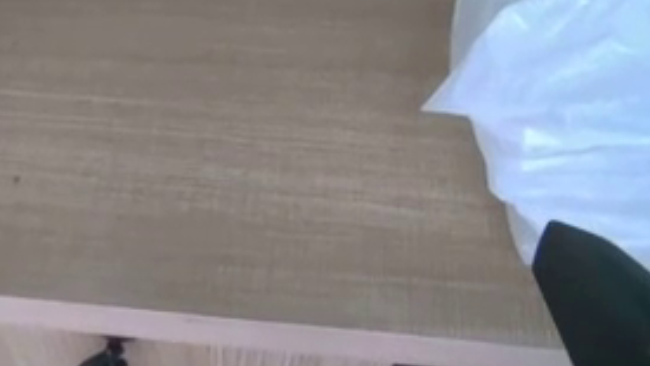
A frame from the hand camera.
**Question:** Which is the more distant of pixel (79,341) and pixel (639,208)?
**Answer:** Pixel (79,341)

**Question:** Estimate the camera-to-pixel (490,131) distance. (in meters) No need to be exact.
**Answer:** 0.31 m

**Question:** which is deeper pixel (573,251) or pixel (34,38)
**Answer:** Pixel (34,38)

